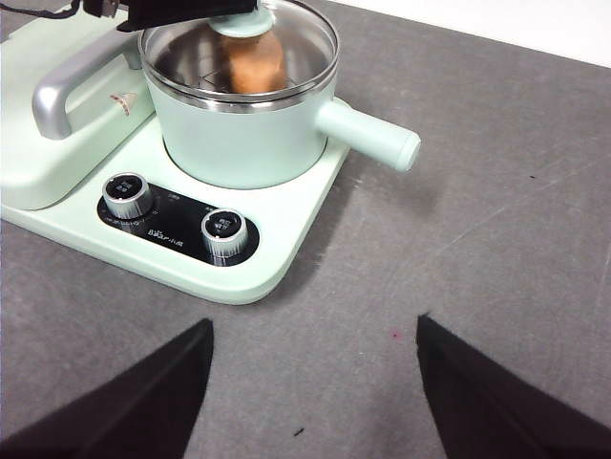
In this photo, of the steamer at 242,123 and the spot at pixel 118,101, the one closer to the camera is the steamer at 242,123.
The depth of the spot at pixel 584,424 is 7 centimetres.
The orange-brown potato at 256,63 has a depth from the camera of 34 centimetres.
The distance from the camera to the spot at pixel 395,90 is 57 centimetres.
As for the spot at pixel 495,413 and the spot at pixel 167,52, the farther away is the spot at pixel 167,52.
